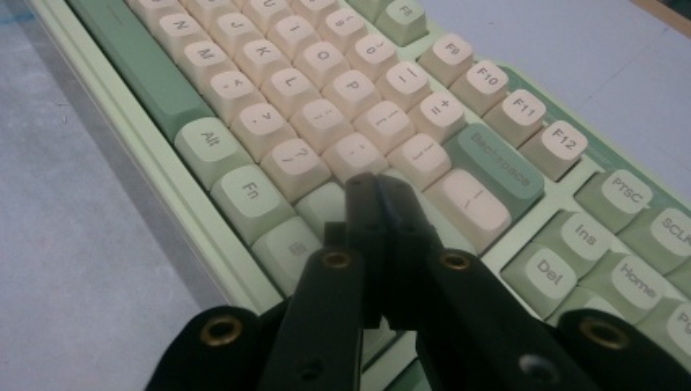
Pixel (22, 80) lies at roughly 14.6cm from the camera.
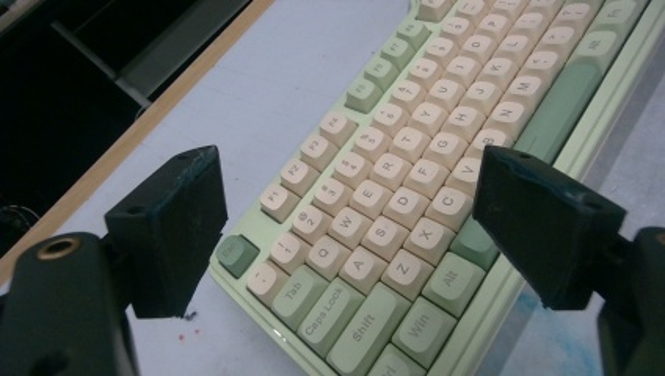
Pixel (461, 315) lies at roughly 14.0cm from the camera.
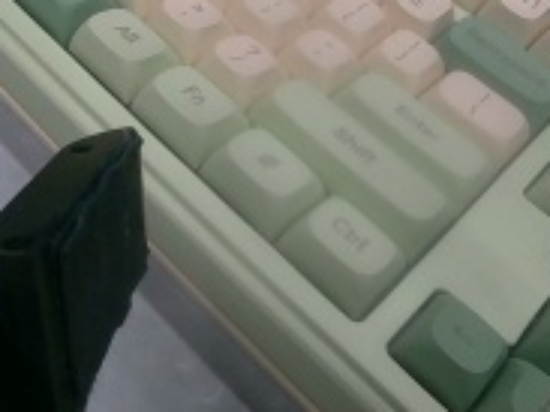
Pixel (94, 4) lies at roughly 15.7cm from the camera.
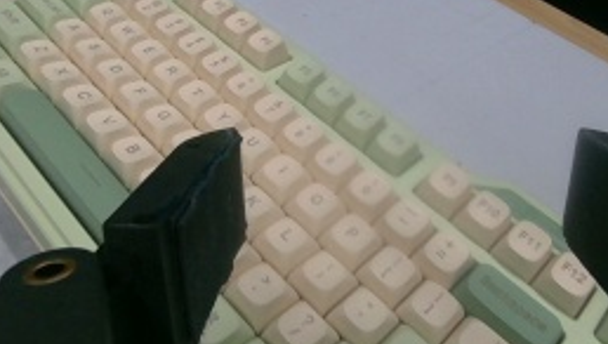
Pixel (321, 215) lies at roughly 18.9cm from the camera.
